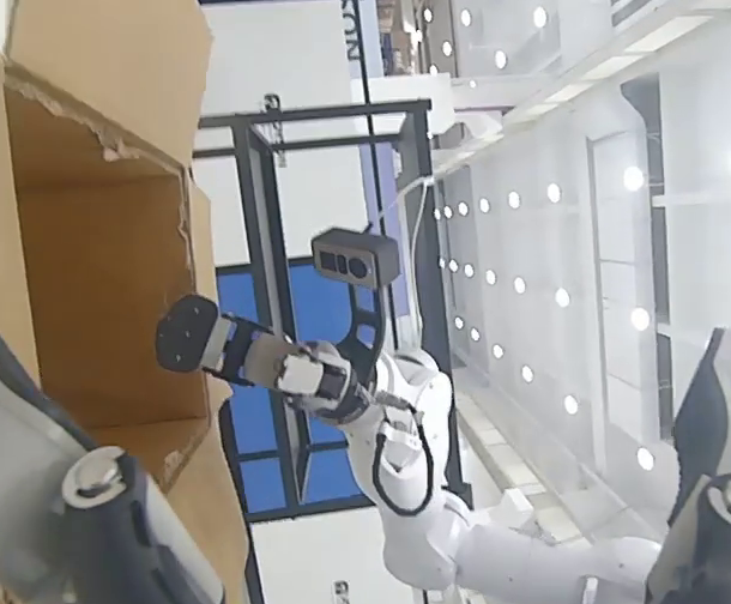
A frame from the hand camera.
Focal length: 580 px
<question>So which is further, point x=659, y=222 or point x=375, y=400?</question>
<answer>point x=659, y=222</answer>
<question>From where the camera is, is point x=674, y=185 the more distant one compared to point x=581, y=100?</question>
<answer>no</answer>
<question>Depth-wise, how much farther is point x=505, y=180 than point x=188, y=79? A rough figure will do. Write numbers in words.</question>
<answer>six hundred twenty-four centimetres</answer>
<question>What distance is point x=530, y=28 from the camera at? A rough figure will do. Write numbers in words.</question>
<answer>five hundred sixty-seven centimetres</answer>
<question>I'd like to know the distance between point x=659, y=222 and point x=375, y=400. A rough figure will do. Write numbers in words.</question>
<answer>five hundred fifty centimetres</answer>
